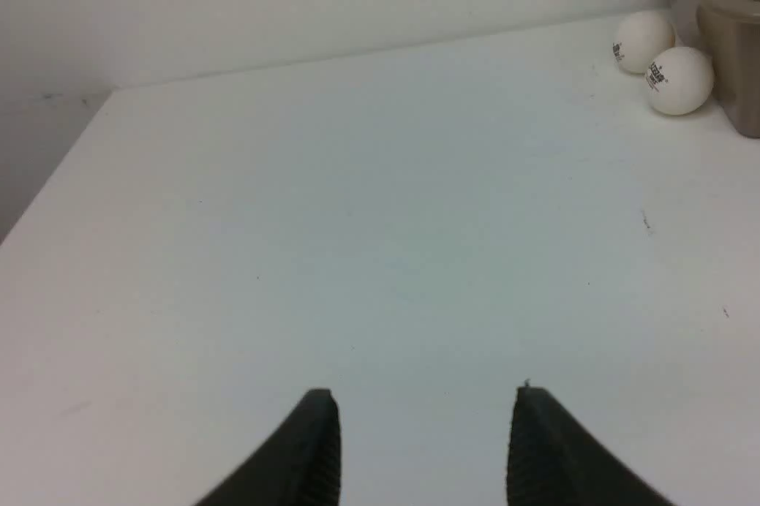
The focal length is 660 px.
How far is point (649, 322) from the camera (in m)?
0.299
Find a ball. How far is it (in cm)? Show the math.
Position in the image: (679, 74)
Opposite edges: (675, 48), (684, 113)
Size in pixels = √((684 - 675)² + (113 - 48)²) = 66 px
Real size ≈ 4.0 cm
Depth = focal length · real size / size in pixels = 660 · 4.0 / 66 = 40.0 cm
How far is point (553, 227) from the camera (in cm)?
35.9
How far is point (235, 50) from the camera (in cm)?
55.9
